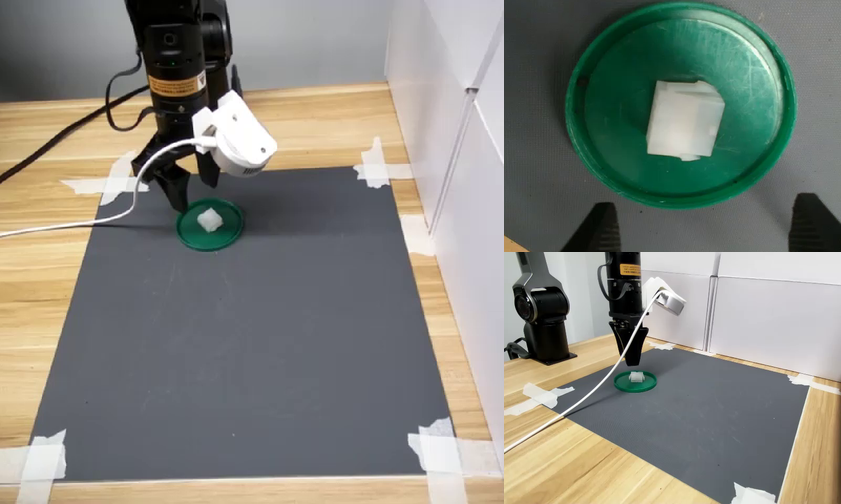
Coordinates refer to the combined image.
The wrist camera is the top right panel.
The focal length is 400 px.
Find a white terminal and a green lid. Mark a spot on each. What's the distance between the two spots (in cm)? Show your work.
White terminal: at (685, 120), depth ≈ 14.9 cm
Green lid: at (606, 177), depth ≈ 16.4 cm
Offset in the image plane ≈ 4.0 cm
Depth offset = 16.4 - 14.9 = 1.5 cm
Distance = sqrt(offset in the image plane^2 + depth offset^2) = sqrt(4.0^2 + 1.5^2) = 4.3 cm
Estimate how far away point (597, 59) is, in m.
0.144
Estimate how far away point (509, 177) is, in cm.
16.9
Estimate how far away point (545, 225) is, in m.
0.182
